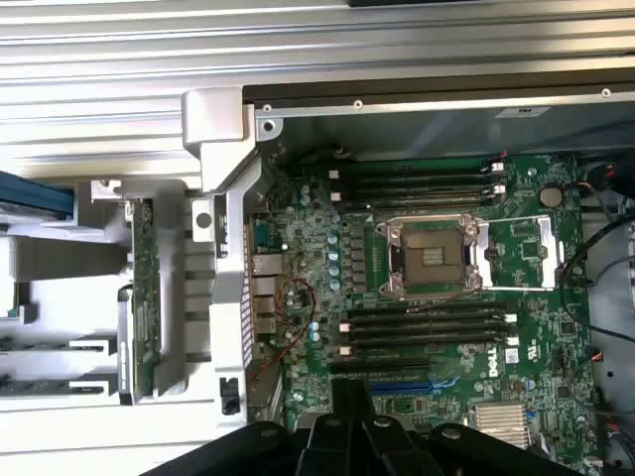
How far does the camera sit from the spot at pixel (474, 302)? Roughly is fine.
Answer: Approximately 36 cm.
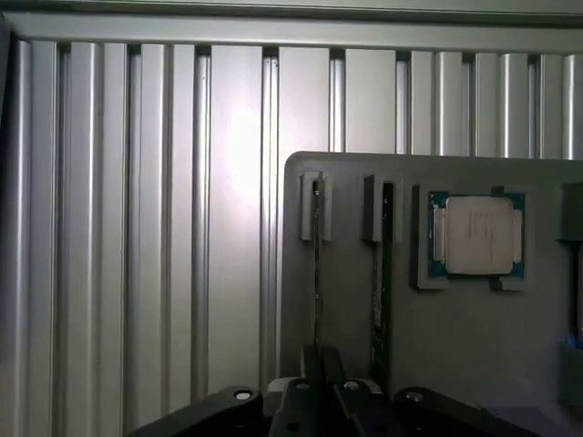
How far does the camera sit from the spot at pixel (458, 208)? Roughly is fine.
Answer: Approximately 19 cm.
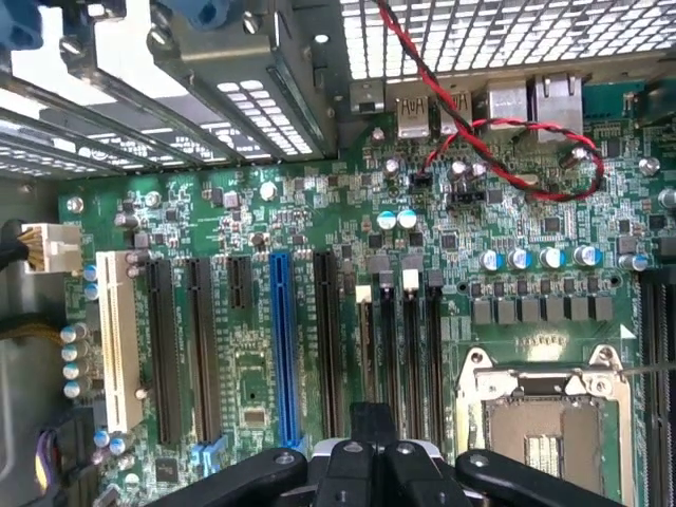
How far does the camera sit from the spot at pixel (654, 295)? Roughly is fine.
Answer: Approximately 18 cm.
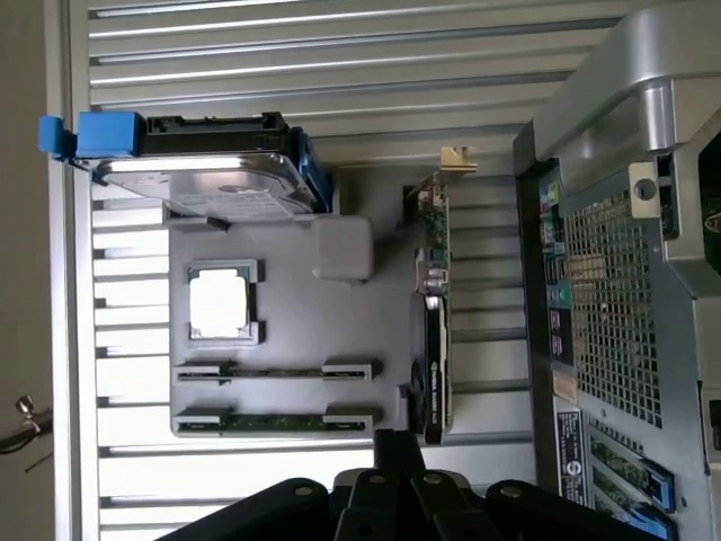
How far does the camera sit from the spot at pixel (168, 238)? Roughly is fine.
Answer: Approximately 36 cm.
